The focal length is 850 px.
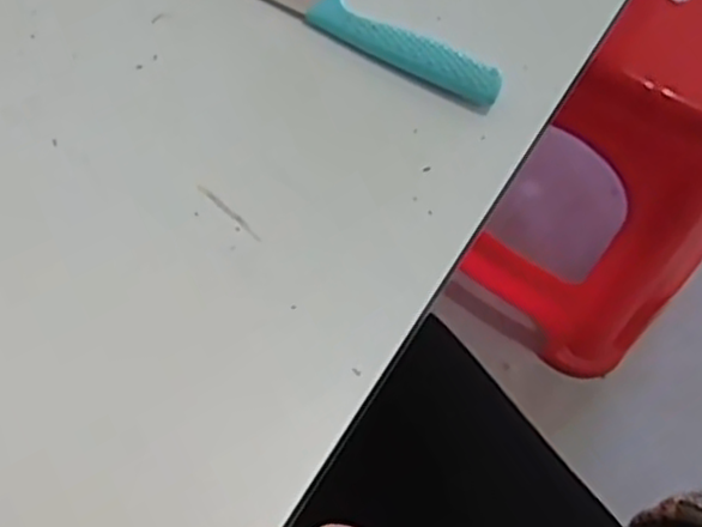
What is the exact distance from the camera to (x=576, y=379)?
1.19m

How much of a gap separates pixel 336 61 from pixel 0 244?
0.18m

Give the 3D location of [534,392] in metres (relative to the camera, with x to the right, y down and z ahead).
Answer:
(0.246, 0.173, 1.191)

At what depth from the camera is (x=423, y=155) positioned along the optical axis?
39.6 centimetres

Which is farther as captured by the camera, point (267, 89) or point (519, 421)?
point (519, 421)

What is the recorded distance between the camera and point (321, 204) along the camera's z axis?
391 mm

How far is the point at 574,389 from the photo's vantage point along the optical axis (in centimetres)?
119.7

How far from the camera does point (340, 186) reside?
0.39 metres

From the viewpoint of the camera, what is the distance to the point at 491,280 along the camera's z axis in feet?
3.73

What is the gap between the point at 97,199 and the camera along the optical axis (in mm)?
380

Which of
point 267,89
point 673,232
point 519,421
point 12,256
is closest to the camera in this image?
point 12,256

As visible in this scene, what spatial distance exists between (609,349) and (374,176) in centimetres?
85.2

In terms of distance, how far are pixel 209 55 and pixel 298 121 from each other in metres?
0.06

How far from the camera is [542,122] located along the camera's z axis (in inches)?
16.03

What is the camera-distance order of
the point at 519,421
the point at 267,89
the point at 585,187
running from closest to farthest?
the point at 267,89, the point at 519,421, the point at 585,187

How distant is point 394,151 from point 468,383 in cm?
26.0

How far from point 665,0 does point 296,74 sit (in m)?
0.62

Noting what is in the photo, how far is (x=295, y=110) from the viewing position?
0.40 m

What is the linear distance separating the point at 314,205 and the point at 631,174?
1.953 feet

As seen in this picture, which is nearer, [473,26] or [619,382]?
[473,26]

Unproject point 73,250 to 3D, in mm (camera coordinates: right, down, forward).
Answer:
(-126, -6, 377)

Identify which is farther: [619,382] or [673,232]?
[619,382]

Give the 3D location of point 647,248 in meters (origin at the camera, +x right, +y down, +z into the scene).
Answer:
(0.331, -0.018, 0.992)
